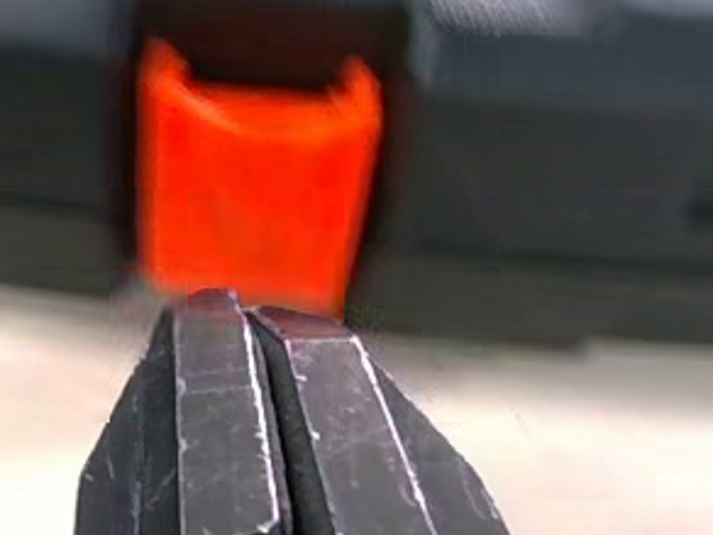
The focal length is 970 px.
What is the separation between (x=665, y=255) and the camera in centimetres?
13.5

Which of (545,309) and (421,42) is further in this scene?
(545,309)

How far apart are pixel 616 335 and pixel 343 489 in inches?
3.80

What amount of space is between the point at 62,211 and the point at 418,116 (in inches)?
2.00

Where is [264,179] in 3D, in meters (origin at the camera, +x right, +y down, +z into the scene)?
(-0.011, -0.011, 0.118)

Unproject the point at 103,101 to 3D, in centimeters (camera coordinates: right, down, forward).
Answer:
(-3.1, -2.1, 11.6)

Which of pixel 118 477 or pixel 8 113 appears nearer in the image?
pixel 118 477

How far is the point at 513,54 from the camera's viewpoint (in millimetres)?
114

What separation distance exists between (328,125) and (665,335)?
0.069m

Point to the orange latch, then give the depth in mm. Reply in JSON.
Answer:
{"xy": [250, 186], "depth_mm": 119}

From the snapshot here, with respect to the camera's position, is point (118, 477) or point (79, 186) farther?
point (79, 186)

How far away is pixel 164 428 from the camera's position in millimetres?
70

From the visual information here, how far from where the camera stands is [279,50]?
0.382ft

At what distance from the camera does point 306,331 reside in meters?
0.087

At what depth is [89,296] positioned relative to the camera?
15.2cm

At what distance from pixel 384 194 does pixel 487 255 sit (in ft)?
0.058

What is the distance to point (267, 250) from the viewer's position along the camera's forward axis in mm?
126

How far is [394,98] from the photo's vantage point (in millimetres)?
116
